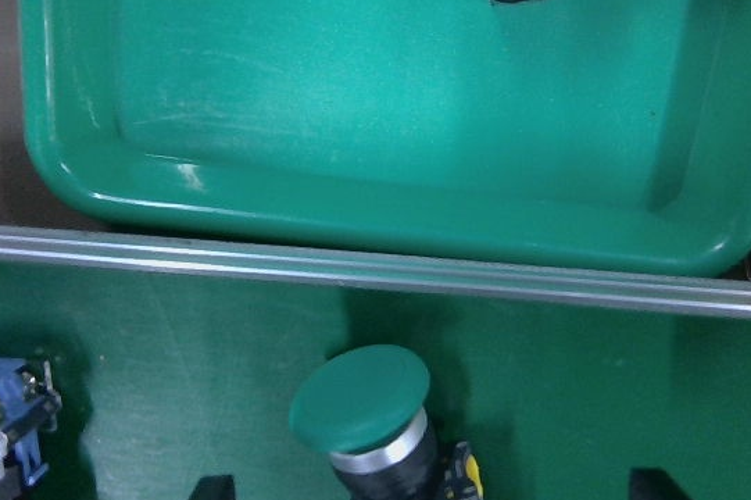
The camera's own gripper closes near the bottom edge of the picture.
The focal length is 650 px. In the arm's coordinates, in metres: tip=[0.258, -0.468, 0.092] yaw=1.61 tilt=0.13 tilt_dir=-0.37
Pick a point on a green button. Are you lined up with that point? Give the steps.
Green button: pixel (364, 396)
Where the gripper would land: (426, 453)
Error right in the picture ≈ -0.016 m
Error up in the picture ≈ 0.016 m
Picture right, in the arm's axes = (cos(yaw), sin(yaw)) = (cos(1.61), sin(1.61)) = (-0.039, 0.999)
Picture up, in the arm's axes = (-sin(yaw), cos(yaw)) = (-0.999, -0.039)
Move = error right * picture right + error up * picture up = -0.016 * (-0.039, 0.999) + 0.016 * (-0.999, -0.039) = (-0.015, -0.017) m
New position = tip + move = (0.258, -0.468) + (-0.015, -0.017) = (0.243, -0.485) m
Distance to move = sqrt((-0.015)^2 + (-0.017)^2) = 0.023 m
Lined up (within 0.02 m)? 0.023 >= 0.02, so no
